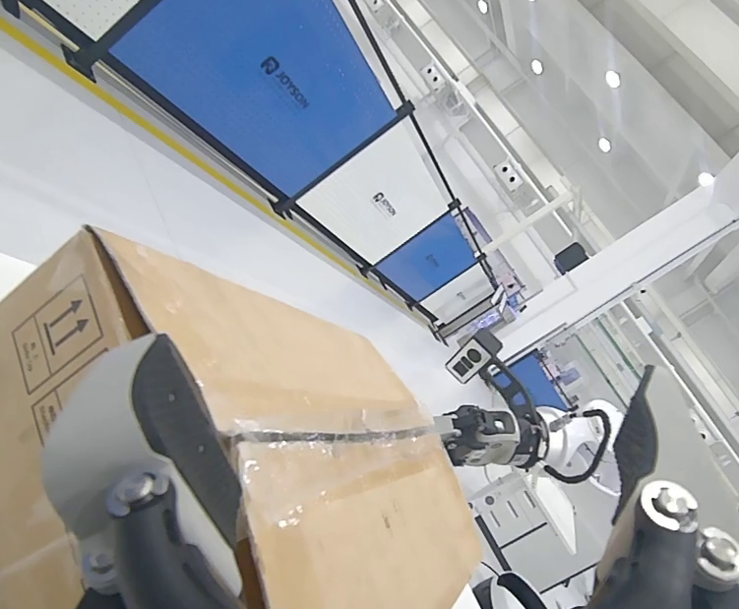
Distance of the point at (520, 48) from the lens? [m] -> 6.58
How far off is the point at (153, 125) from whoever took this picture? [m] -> 2.33
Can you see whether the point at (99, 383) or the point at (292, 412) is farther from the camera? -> point at (292, 412)
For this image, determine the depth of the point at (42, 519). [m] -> 0.20
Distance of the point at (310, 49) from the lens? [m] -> 2.45
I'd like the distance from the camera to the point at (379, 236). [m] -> 3.93
